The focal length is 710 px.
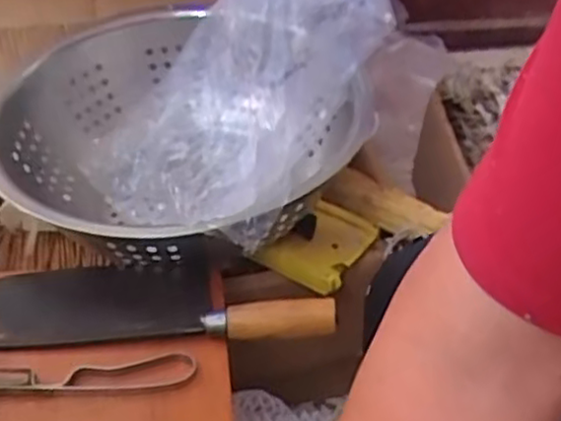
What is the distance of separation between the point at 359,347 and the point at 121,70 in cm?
41.8

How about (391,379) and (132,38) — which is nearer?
(391,379)

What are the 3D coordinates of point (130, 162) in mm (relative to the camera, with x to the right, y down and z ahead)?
(-164, -53, 790)

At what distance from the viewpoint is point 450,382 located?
269mm

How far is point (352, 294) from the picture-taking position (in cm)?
76.4

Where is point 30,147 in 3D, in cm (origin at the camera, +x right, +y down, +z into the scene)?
(-25.2, -6.4, 73.0)

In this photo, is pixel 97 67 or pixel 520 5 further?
pixel 520 5

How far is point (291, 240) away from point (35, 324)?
255 mm

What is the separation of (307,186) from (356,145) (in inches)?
3.11

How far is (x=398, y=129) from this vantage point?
1.187m

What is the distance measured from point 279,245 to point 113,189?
0.645 ft

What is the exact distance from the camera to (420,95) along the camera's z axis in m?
1.190

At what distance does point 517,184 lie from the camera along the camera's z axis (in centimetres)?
25.8

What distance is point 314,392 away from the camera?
825 millimetres

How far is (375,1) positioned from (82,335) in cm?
45.1

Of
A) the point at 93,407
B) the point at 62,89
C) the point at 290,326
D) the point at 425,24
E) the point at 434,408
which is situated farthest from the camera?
the point at 425,24

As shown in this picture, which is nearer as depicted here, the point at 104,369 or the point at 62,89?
the point at 104,369

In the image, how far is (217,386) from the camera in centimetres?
53.1

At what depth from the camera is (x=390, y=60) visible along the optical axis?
106.3cm

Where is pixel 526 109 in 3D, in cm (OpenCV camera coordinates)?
(9.2, -3.7, 26.0)

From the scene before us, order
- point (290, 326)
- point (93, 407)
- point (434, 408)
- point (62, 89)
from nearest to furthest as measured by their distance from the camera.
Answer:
1. point (434, 408)
2. point (93, 407)
3. point (290, 326)
4. point (62, 89)

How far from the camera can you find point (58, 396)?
50.9cm

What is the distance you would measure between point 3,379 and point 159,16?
47.3 centimetres
